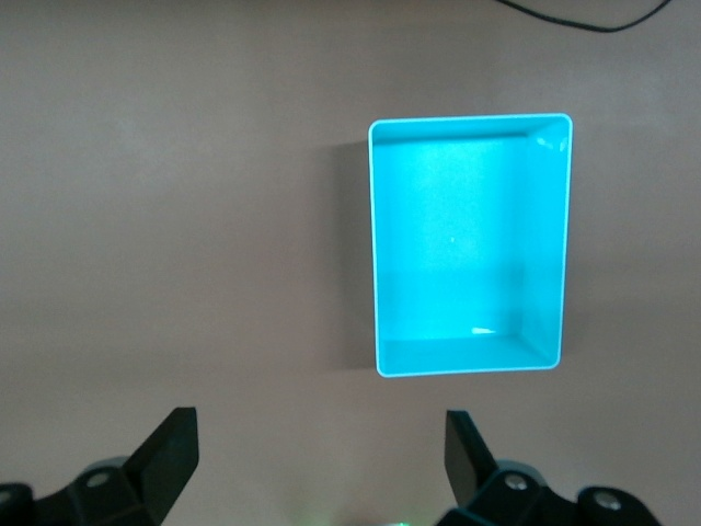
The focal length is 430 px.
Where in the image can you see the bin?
(378,240)

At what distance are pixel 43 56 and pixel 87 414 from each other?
0.53 meters

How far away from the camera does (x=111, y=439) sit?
0.68 metres

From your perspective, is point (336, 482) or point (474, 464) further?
point (336, 482)

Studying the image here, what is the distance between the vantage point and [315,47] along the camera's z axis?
568mm

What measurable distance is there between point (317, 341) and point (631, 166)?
524 mm

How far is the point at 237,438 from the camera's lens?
2.222 ft

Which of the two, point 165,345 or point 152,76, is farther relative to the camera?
point 165,345

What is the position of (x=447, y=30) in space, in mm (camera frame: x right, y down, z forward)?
(127, -316, 566)

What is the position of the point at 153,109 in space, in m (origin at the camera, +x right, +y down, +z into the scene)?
(-0.275, -0.215, 0.580)

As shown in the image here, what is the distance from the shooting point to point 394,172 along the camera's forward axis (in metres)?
0.60

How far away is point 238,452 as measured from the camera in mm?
682

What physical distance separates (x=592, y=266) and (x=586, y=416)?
0.811ft

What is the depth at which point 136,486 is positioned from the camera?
112mm

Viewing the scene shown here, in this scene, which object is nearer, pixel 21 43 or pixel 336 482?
pixel 21 43

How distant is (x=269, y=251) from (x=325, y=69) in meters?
0.26

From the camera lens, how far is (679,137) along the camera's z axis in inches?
23.44

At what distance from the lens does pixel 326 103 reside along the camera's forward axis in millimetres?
582
